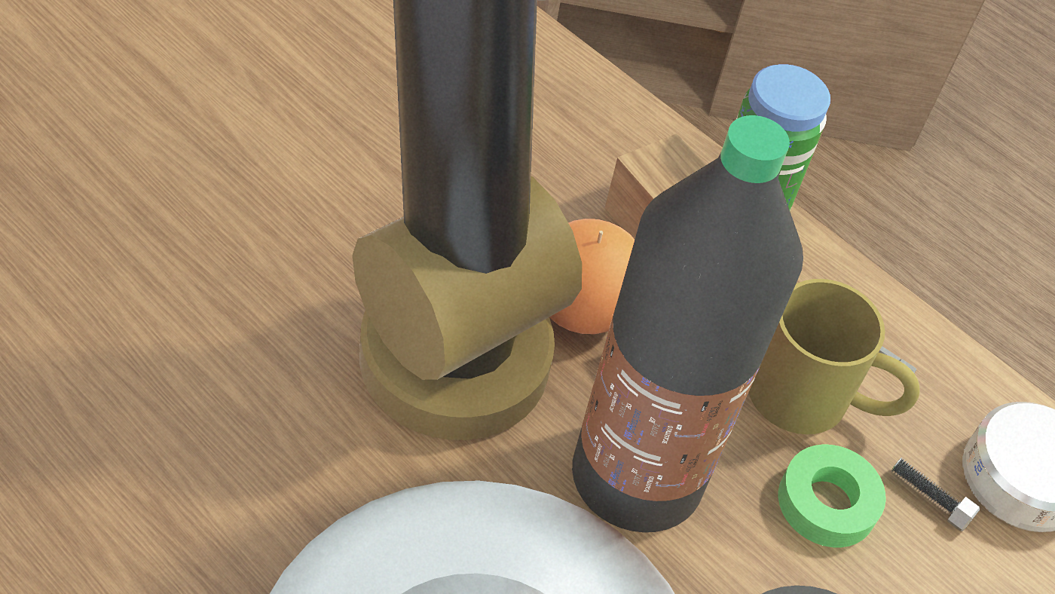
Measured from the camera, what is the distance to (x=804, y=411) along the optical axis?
36.46 inches

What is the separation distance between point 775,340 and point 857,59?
4.166 feet

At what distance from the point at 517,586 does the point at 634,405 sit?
0.144 meters

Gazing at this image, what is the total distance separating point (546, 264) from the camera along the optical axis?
84.5 centimetres

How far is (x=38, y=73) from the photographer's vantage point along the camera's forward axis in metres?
1.065

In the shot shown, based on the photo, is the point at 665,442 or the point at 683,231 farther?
the point at 665,442

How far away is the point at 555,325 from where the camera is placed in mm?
978

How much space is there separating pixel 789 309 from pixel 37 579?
50.4cm

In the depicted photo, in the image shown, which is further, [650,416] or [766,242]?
[650,416]

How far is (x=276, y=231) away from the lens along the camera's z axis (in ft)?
3.277

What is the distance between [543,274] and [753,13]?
1291 millimetres

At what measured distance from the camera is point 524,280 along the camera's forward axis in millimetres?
838

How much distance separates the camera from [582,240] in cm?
93.3

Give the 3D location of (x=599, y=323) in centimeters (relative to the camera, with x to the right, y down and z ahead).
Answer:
(4.8, 1.7, 93.7)

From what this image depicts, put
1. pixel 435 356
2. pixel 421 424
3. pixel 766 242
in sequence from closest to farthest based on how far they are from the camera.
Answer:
1. pixel 766 242
2. pixel 435 356
3. pixel 421 424

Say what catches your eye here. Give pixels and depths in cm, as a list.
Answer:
- bottle (689, 332): 72.2 cm
- mug (815, 382): 90.0 cm

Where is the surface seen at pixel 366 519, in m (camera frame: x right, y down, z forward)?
(-0.098, 0.135, 0.846)

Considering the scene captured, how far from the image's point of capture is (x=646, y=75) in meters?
2.218
